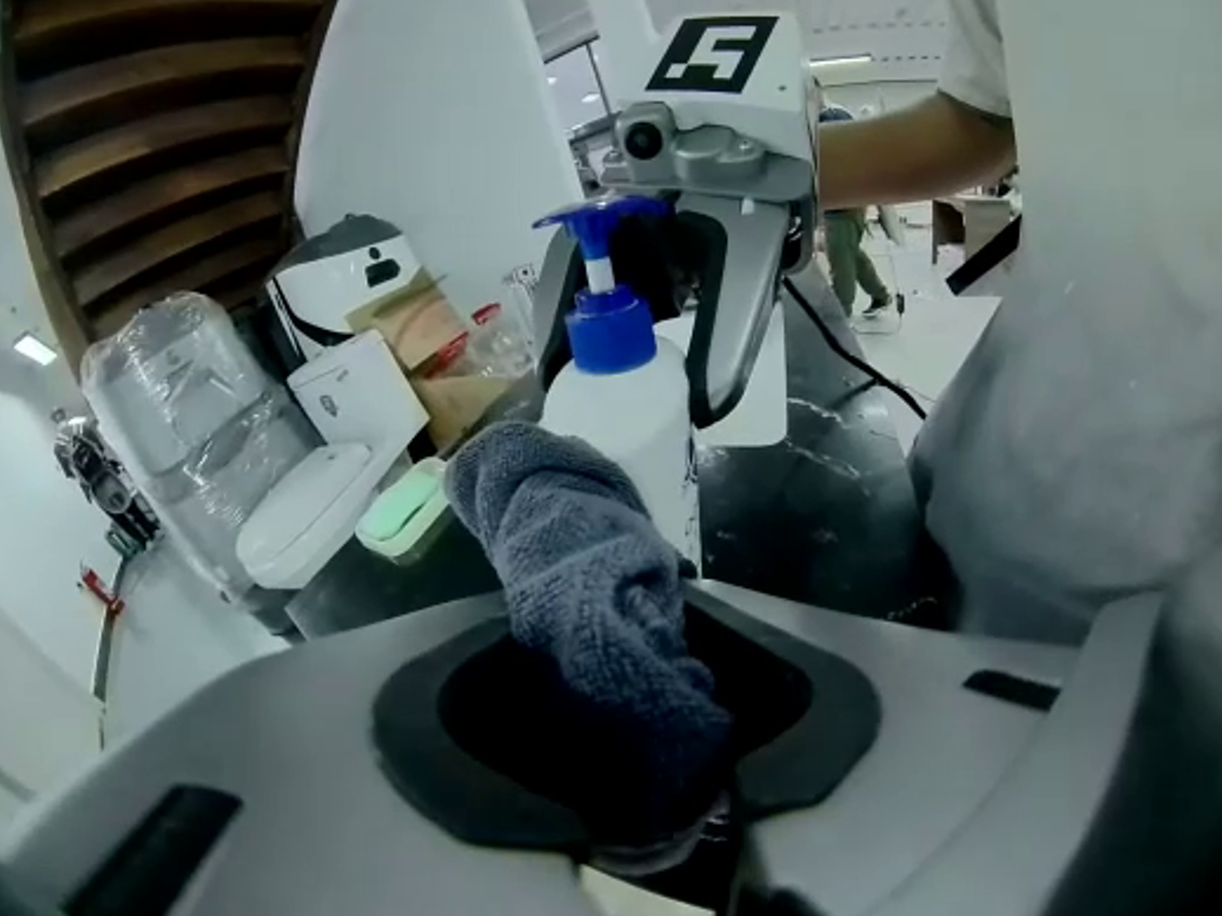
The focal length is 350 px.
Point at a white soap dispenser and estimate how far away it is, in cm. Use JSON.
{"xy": [620, 396], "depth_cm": 10.7}
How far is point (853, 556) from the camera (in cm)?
17.7
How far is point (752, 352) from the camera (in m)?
0.12
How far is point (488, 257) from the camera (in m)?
1.27
